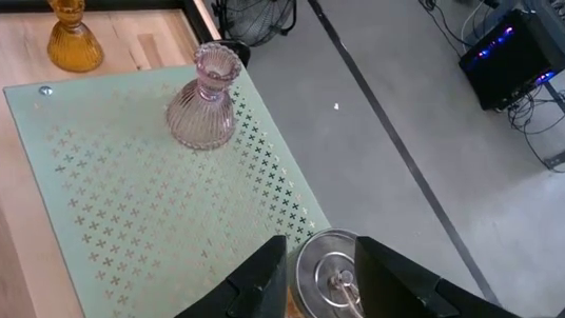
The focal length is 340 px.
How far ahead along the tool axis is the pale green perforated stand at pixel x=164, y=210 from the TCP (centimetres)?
About 18.0 centimetres, forward only.

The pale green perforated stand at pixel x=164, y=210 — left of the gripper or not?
yes

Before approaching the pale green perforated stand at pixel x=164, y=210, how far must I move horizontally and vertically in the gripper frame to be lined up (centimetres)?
Move 12.6 centimetres to the left and 6.7 centimetres down.

